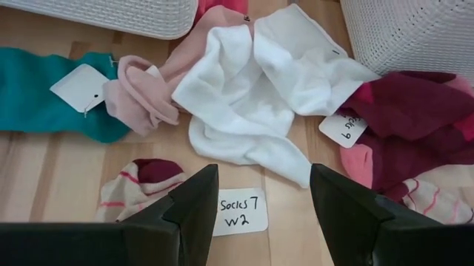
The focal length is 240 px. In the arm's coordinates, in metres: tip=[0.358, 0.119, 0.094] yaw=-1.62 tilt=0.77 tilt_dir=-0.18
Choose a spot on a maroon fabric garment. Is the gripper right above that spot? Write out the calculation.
Maroon fabric garment: at (417, 111)
Where the gripper would land: (238, 202)
Error right in the image: about 0.163 m
Error up in the image: about 0.080 m
Image right, in the arm's axes = (cos(yaw), sin(yaw)) = (cos(-1.62), sin(-1.62)) = (-0.049, -0.999)
Image up, in the arm's axes = (-sin(yaw), cos(yaw)) = (0.999, -0.049)
Move = error right * image right + error up * image up = 0.163 * (-0.049, -0.999) + 0.080 * (0.999, -0.049) = (0.072, -0.167) m
Target = tip + move = (0.358, 0.119) + (0.072, -0.167) = (0.430, -0.048) m
Distance to move = sqrt(0.072^2 + (-0.167)^2) = 0.182 m
Lined up (within 0.02 m)? 0.182 >= 0.02, so no
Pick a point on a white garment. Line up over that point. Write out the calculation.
White garment: at (274, 77)
Where the gripper would land: (238, 202)
Error right in the image: about 0.026 m
Error up in the image: about 0.100 m
Image right, in the arm's axes = (cos(yaw), sin(yaw)) = (cos(-1.62), sin(-1.62)) = (-0.049, -0.999)
Image up, in the arm's axes = (-sin(yaw), cos(yaw)) = (0.999, -0.049)
Move = error right * image right + error up * image up = 0.026 * (-0.049, -0.999) + 0.100 * (0.999, -0.049) = (0.099, -0.031) m
Target = tip + move = (0.358, 0.119) + (0.099, -0.031) = (0.457, 0.088) m
Distance to move = sqrt(0.099^2 + (-0.031)^2) = 0.104 m
Lined up to begin with (within 0.02 m)? 0.104 >= 0.02, so no
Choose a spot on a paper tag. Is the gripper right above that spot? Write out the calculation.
Paper tag: at (242, 216)
Where the gripper would land: (238, 202)
Error right in the image: about 0.004 m
Error up in the image: about -0.011 m
Image right, in the arm's axes = (cos(yaw), sin(yaw)) = (cos(-1.62), sin(-1.62)) = (-0.049, -0.999)
Image up, in the arm's axes = (-sin(yaw), cos(yaw)) = (0.999, -0.049)
Move = error right * image right + error up * image up = 0.004 * (-0.049, -0.999) + (-0.011) * (0.999, -0.049) = (-0.011, -0.003) m
Target = tip + move = (0.358, 0.119) + (-0.011, -0.003) = (0.347, 0.116) m
Distance to move = sqrt((-0.011)^2 + (-0.003)^2) = 0.011 m
Lined up (within 0.02 m)? 0.011 < 0.02, so yes
